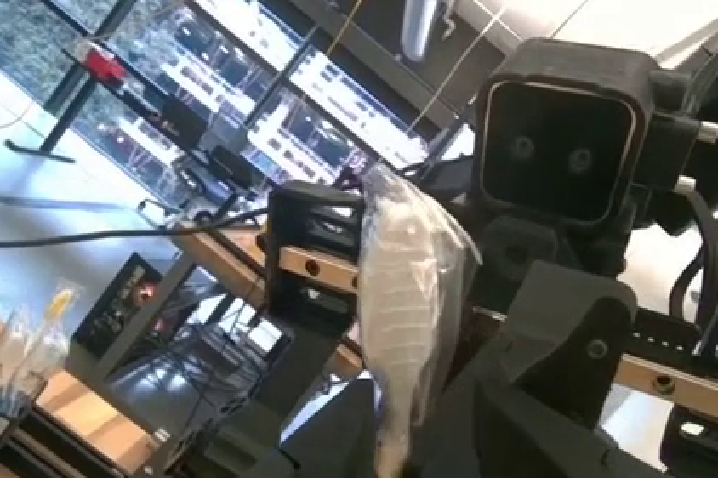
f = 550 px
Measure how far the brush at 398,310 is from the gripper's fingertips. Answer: ~21 mm
